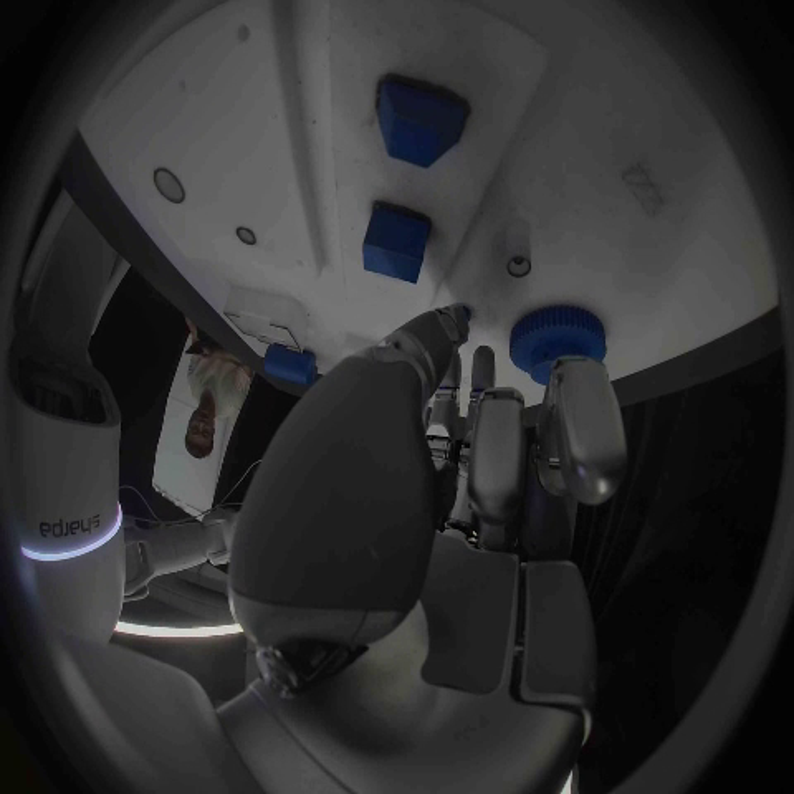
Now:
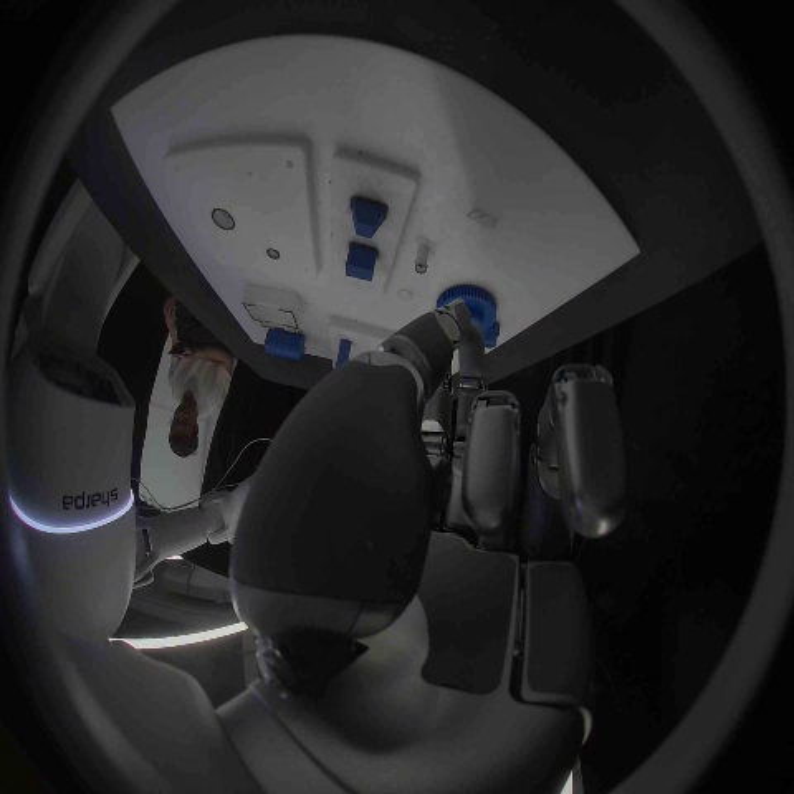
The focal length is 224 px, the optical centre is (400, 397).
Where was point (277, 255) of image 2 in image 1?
[252, 238]
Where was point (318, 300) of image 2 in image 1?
[327, 311]
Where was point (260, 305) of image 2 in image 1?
[246, 315]
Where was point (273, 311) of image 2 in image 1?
[264, 325]
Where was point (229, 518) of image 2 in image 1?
[229, 540]
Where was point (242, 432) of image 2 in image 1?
[259, 437]
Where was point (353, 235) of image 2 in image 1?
[381, 180]
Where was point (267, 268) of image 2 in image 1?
[240, 262]
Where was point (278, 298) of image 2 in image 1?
[269, 307]
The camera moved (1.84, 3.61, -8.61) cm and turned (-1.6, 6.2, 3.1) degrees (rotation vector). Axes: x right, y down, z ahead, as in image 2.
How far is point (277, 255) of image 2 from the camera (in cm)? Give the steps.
In image 1: (252, 238)
Lens distortion: too large to triangulate
Estimated depth ≈ 16.7 cm
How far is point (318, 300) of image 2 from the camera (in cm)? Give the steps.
In image 1: (327, 311)
Lens distortion: too large to triangulate
Estimated depth ≈ 24.0 cm
